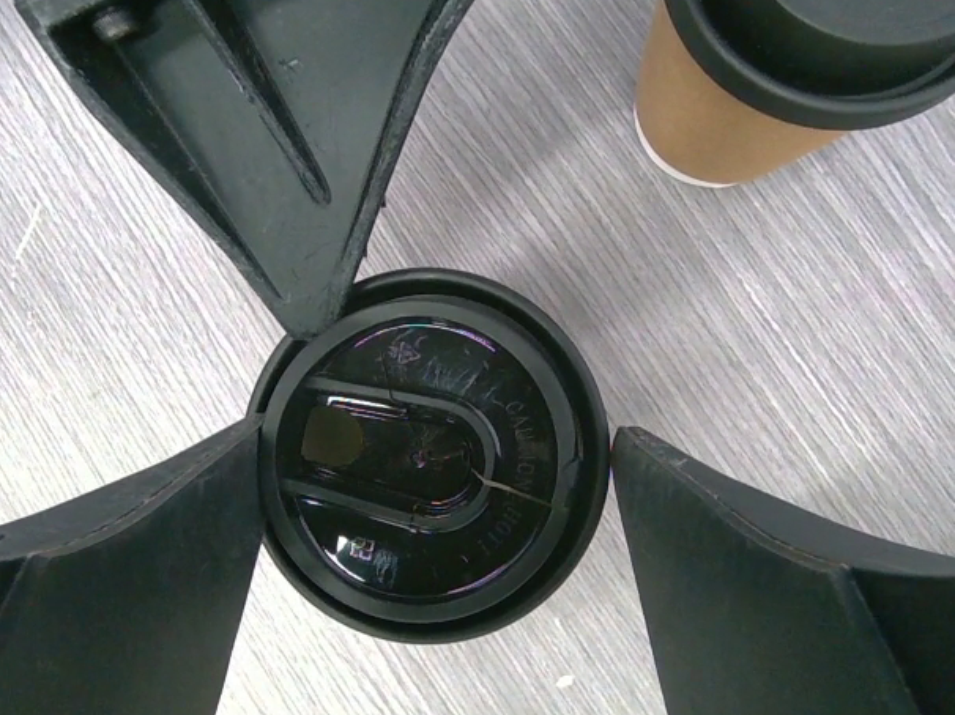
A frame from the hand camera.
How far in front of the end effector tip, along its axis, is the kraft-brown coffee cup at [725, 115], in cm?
About 7.9 cm, forward only.
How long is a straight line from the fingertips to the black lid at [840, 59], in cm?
12.6 cm.
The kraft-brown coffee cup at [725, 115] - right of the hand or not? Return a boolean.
true
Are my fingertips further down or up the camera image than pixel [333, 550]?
The fingertips are further up in the camera image.
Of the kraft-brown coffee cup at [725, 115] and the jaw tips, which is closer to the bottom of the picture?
The jaw tips are closer to the bottom edge than the kraft-brown coffee cup at [725, 115].
